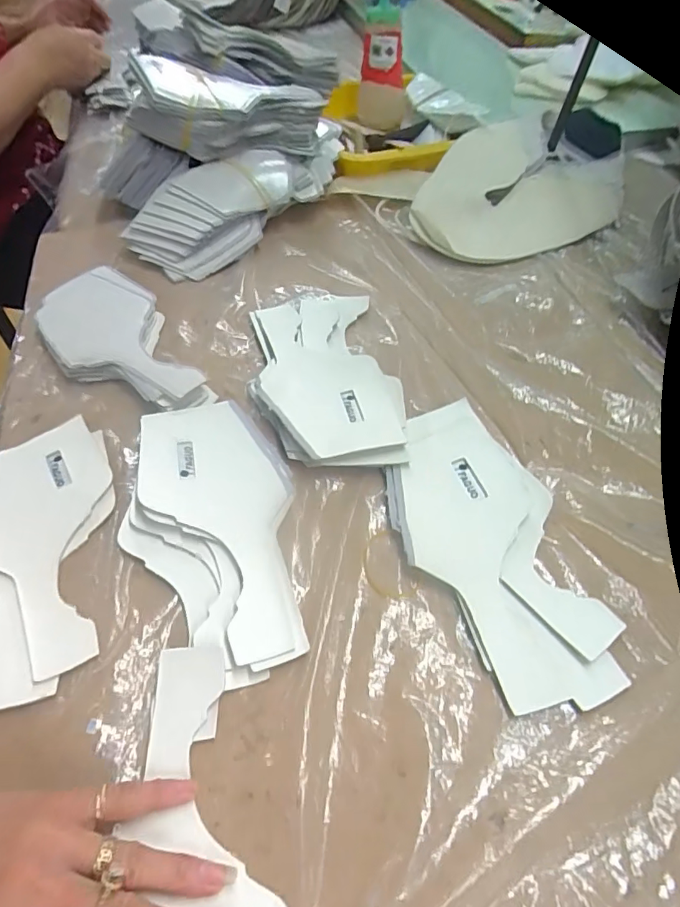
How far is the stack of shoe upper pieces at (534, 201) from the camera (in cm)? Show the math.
Edge pixels: (412, 200), (622, 200)
Actual size: about 23.1 cm
Size in the image = 622 - 412 = 210 px
Focal length: about 490 px
Depth = focal length * actual size / size in the image = 490 * 23.1 / 210 = 53.9 cm
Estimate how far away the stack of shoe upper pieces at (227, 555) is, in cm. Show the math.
Edge pixels: (199, 405), (229, 689)
Actual size: about 19.3 cm
Size in the image = sqrt((229 - 199)^2 + (689 - 405)^2) = 286 px
Depth = focal length * actual size / size in the image = 490 * 19.3 / 286 = 33.1 cm
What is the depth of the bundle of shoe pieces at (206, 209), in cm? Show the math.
Edge pixels: (280, 153), (163, 273)
Actual size: about 18.3 cm
Size in the image = sqrt((280 - 163)^2 + (273 - 153)^2) = 168 px
Depth = focal length * actual size / size in the image = 490 * 18.3 / 168 = 53.4 cm
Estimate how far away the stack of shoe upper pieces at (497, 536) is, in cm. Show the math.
Edge pixels: (407, 422), (601, 705)
Actual size: about 22.5 cm
Size in the image = sqrt((601 - 407)^2 + (705 - 422)^2) = 343 px
Depth = focal length * actual size / size in the image = 490 * 22.5 / 343 = 32.1 cm
